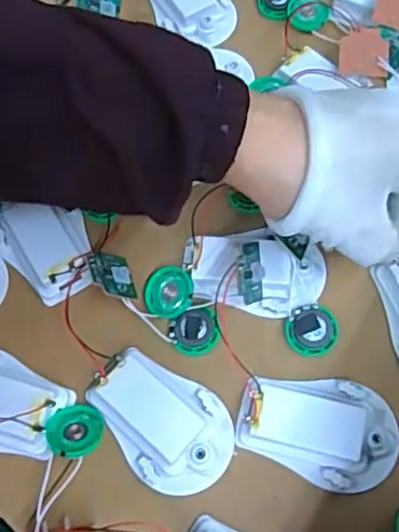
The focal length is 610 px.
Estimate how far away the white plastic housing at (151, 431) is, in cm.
31.4
